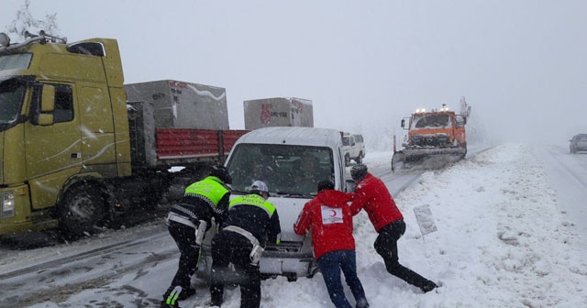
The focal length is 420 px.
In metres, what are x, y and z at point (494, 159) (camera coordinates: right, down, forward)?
(11.86, 0.30, 25.00)

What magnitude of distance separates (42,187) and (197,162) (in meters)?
4.20

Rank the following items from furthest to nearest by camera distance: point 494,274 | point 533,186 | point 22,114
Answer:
1. point 533,186
2. point 22,114
3. point 494,274

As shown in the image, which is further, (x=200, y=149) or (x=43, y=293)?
(x=200, y=149)

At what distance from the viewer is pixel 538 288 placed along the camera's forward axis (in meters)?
4.71

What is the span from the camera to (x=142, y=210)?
10.6m

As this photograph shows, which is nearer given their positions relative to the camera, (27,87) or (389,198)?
(389,198)

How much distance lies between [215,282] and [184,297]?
724 mm

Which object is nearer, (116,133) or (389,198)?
(389,198)

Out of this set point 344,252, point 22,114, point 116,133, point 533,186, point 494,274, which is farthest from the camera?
point 533,186

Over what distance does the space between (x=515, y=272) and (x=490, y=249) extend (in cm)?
80

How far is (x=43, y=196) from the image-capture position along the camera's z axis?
7246 millimetres

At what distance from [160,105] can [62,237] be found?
407 centimetres

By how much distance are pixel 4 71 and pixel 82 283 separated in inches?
163

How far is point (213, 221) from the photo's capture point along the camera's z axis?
480 centimetres

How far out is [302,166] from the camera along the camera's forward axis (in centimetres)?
600

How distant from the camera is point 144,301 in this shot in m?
4.91

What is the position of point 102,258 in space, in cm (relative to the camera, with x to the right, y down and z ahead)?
(-303, 165, 673)

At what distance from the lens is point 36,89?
7.13 m

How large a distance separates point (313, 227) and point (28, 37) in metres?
6.88

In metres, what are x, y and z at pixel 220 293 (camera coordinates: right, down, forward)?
(-0.75, 1.43, 4.34)

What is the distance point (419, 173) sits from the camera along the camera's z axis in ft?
60.6

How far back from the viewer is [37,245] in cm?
775
